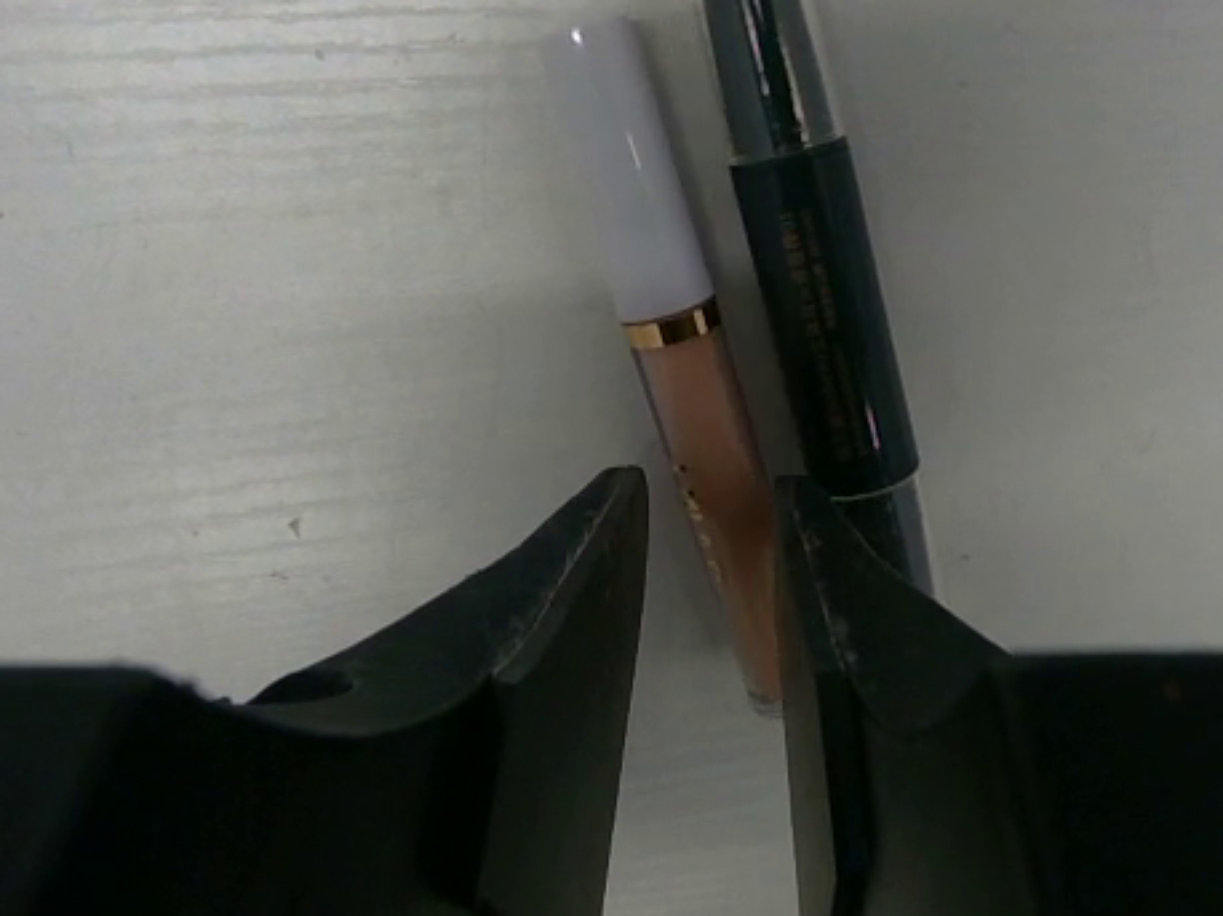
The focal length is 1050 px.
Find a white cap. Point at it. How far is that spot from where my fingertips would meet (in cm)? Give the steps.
Where the fingertips would meet: pixel (709, 494), depth: about 14.9 cm
White cap: pixel (594, 62), depth: about 13.7 cm
Ahead = object depth - fingertip depth = 13.7 - 14.9 = -1.2 cm
Right of the fingertips: about -1.5 cm
Down from the fingertips: about -5.8 cm
Distance = sqrt(ahead^2 + right^2 + down^2) = sqrt((-1.2)^2 + (-1.5)^2 + (-5.8)^2) = 6.1 cm
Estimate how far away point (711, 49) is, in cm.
13.5
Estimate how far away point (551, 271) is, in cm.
14.6
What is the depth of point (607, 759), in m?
0.122
